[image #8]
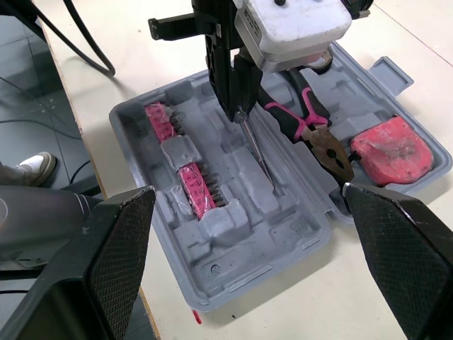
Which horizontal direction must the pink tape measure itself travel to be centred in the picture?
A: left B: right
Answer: A
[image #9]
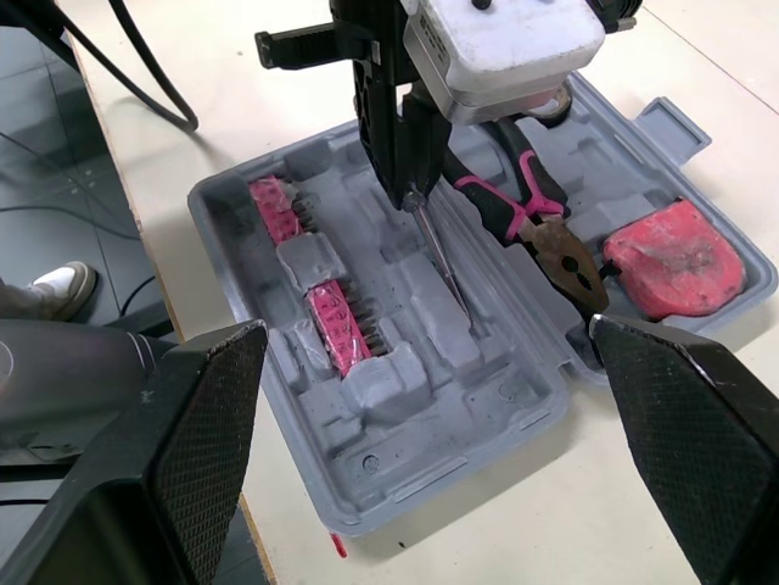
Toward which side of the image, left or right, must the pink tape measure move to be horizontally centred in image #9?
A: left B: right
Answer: A
